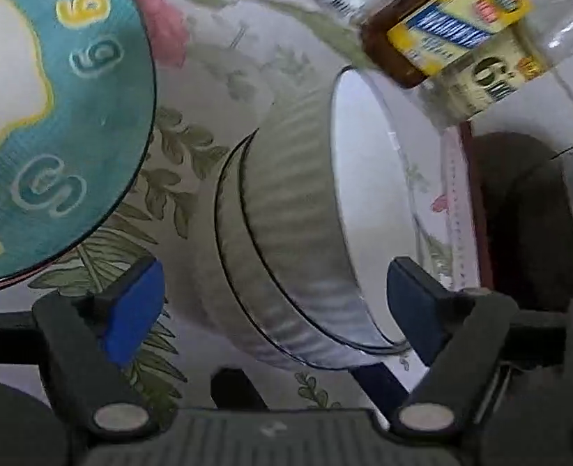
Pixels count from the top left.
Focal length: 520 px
**Straight-line distance, the point @ (564, 218) to the spot at (454, 261), in meters?**
0.134

**How far is the point @ (564, 218) from where the picture was taken, in meters?**
0.477

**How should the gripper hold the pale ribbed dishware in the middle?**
Gently, with a steady grip

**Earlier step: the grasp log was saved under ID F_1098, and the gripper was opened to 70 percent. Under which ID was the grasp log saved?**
F_1098

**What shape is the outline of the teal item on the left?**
Its visible edge is curved, like part of a circle.

**Depth reading at the spot at (454, 261), in meters?**
0.461

**Which of the spot at (324, 282) or the spot at (554, 244) is the shorter distance from the camera?**
spot at (324, 282)

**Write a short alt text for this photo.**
A gripper's black fingers reach toward pale ribbed dishware on a table with a leafy cloth.

